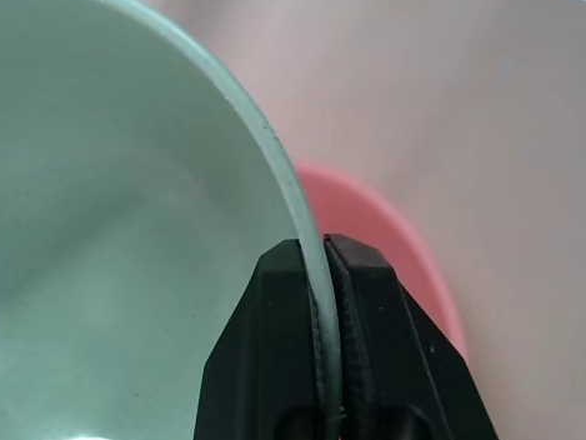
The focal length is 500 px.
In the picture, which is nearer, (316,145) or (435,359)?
(435,359)

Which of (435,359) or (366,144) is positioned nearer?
(435,359)

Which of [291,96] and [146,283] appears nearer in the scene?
[146,283]

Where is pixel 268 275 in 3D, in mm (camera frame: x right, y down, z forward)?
(-4, 8, 72)

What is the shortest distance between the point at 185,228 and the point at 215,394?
0.200 feet

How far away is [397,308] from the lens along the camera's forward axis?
68 millimetres

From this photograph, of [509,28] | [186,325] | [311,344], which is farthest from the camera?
[509,28]

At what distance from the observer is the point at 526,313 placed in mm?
171

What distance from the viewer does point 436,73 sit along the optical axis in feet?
0.675

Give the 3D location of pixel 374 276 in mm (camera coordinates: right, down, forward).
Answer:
(12, 8, 72)

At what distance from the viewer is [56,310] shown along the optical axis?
0.424 feet

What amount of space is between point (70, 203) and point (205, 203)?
0.132 feet

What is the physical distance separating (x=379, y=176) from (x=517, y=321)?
0.248 ft

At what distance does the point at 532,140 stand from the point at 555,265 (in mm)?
46

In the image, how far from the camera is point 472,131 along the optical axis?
0.193 metres

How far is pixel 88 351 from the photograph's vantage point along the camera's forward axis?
127mm

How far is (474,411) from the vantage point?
61mm

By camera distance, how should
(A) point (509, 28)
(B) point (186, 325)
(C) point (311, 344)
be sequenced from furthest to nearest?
(A) point (509, 28) → (B) point (186, 325) → (C) point (311, 344)

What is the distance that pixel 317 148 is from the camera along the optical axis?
22.9 centimetres

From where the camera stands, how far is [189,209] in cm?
11.4

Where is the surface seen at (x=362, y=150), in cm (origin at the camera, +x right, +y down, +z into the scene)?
(3.0, -3.0, 21.5)

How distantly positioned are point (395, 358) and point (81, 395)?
0.097 meters
